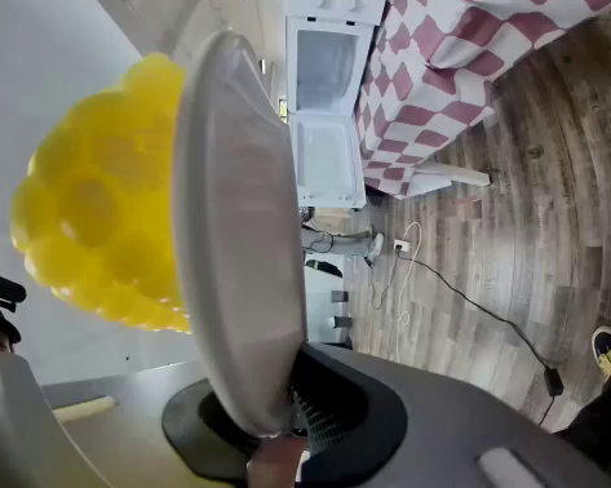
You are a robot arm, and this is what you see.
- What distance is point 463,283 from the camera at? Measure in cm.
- Approximately 97.4 cm.
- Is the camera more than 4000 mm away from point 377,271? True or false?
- False.
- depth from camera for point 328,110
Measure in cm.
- About 64.2 cm.
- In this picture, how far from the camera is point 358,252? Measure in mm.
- Close to 2161 mm.
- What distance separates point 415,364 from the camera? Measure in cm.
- The depth is 131.4 cm.
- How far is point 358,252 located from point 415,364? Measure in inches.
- About 48.9 in apart.
